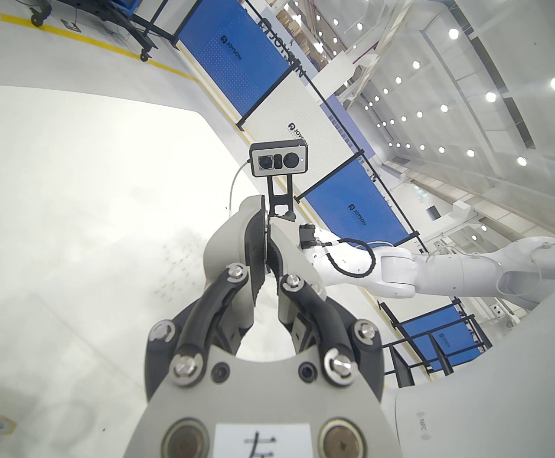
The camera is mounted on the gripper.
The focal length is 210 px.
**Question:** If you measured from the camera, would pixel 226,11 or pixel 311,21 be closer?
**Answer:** pixel 226,11

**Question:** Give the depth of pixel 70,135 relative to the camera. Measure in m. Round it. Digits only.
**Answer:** 0.3

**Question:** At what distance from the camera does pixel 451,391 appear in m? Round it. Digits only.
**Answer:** 0.3

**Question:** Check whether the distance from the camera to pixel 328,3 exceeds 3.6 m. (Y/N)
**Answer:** Y

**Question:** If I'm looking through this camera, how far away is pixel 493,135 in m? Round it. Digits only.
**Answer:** 4.1

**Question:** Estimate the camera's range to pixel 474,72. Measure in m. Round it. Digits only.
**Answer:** 3.6

